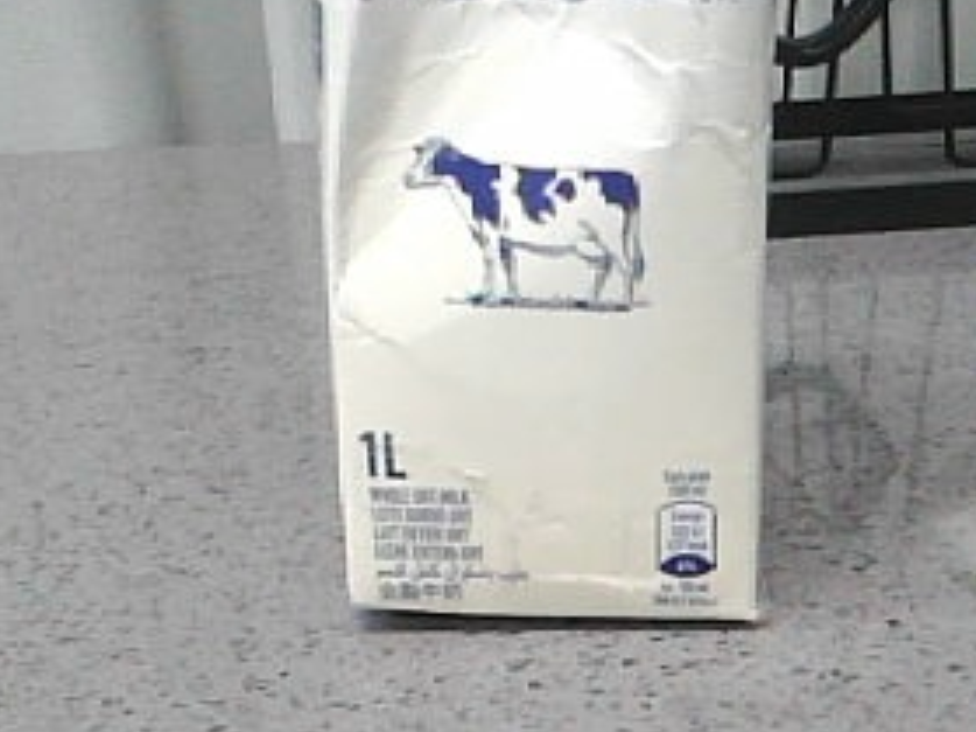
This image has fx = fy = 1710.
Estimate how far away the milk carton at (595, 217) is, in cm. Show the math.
True span: about 7.1 cm
Opposite edges: (327, 217), (764, 217)
Span in pixels = 764 - 327 = 437 px
Distance = focal length * true span / span in pixels = 1710 * 7.1 / 437 = 27.8 cm
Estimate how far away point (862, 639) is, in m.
0.30
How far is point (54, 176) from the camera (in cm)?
65.3
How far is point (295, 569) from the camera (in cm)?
34.2
